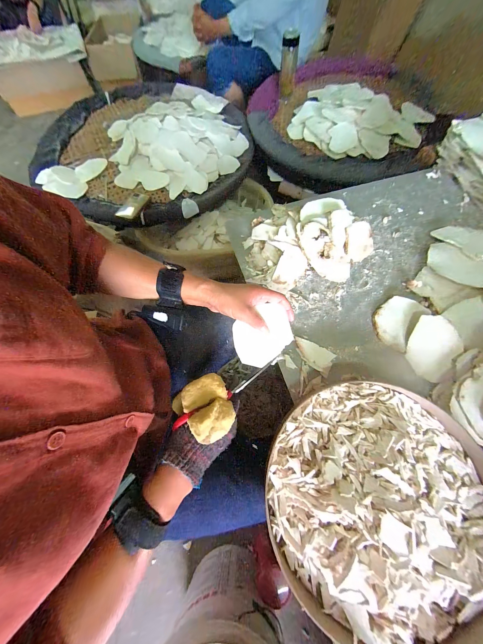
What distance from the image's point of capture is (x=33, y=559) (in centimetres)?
14.1

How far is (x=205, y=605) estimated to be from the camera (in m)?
0.465

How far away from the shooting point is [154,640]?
56.3cm

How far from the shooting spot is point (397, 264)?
0.445m

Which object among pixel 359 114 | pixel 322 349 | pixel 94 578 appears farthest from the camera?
pixel 359 114

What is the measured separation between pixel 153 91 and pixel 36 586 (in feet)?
5.750

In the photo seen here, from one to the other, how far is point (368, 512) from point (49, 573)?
0.330 metres

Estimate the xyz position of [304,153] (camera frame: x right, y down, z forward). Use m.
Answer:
(0.255, -0.687, 0.870)

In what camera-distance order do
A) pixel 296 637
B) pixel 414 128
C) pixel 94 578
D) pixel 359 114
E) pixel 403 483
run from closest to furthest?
pixel 94 578, pixel 403 483, pixel 296 637, pixel 359 114, pixel 414 128

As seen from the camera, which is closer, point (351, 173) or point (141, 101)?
point (351, 173)

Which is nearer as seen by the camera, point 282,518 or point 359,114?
point 282,518

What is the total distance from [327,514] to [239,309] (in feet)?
0.953

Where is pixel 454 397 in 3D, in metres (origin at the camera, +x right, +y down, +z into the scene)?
(0.324, 0.115, 0.325)

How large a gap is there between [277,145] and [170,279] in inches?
37.93

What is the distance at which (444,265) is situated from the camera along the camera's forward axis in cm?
42.1

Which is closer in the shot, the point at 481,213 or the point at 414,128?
the point at 481,213

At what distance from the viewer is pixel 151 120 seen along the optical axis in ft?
2.819

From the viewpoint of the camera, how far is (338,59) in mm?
1020

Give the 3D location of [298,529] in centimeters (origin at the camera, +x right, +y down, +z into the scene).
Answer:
(7.7, 28.1, 28.9)

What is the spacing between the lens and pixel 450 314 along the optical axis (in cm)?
38.2

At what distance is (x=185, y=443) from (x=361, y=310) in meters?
0.376

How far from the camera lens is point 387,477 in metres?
0.280

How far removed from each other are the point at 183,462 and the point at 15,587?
145 millimetres
